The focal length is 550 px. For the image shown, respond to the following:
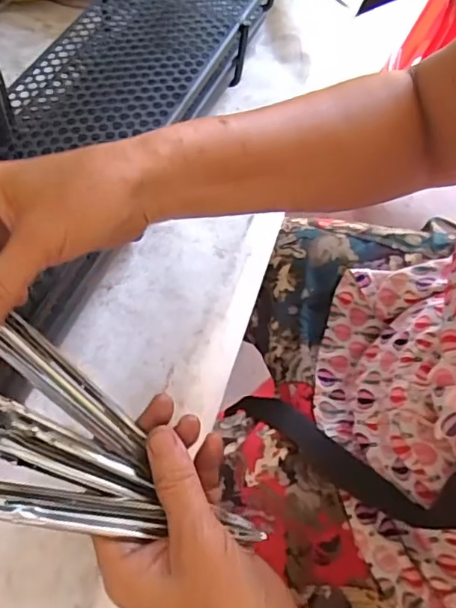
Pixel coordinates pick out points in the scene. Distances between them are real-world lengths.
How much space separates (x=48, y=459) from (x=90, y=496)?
28 mm

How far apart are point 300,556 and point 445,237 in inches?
11.62

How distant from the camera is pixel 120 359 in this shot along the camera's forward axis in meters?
0.413

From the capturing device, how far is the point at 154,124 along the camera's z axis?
422mm

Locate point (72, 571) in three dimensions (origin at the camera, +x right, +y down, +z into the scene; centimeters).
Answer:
(-9.6, 15.5, 35.4)

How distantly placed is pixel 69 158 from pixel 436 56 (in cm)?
24.0

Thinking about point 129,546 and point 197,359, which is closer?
point 129,546

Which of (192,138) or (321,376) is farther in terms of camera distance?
(321,376)

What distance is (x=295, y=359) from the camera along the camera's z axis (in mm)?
502

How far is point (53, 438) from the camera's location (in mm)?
286

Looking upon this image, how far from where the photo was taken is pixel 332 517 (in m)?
0.421

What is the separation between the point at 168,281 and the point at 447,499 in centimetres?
23.7

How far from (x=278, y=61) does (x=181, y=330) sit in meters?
0.340

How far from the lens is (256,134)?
0.309 meters

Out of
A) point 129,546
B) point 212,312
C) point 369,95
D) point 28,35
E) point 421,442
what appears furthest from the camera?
point 28,35

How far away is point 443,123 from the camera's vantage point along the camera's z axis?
0.352 m

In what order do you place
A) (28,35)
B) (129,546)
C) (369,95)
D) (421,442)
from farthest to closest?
1. (28,35)
2. (421,442)
3. (369,95)
4. (129,546)

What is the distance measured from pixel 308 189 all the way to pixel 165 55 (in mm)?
218

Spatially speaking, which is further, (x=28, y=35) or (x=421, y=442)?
(x=28, y=35)

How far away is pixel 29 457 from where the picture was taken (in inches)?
11.14

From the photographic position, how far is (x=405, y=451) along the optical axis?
0.389m

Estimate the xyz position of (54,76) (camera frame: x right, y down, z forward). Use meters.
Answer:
(-0.148, -0.194, 0.429)

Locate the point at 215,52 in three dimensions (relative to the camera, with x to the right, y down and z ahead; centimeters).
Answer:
(-1.3, -23.0, 46.8)
